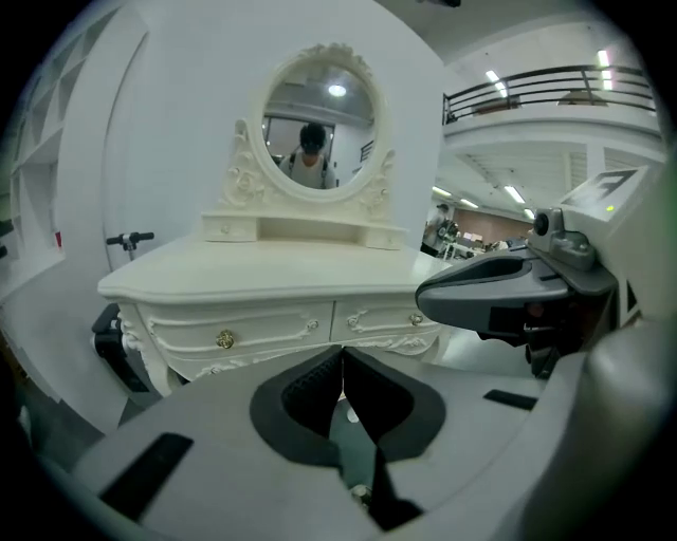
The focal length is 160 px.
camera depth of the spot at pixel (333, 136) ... 50.9 cm
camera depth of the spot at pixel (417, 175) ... 66.7 cm
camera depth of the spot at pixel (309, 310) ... 28.2 cm
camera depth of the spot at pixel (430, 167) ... 67.9 cm
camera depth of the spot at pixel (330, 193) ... 55.9 cm
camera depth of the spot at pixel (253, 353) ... 27.4 cm
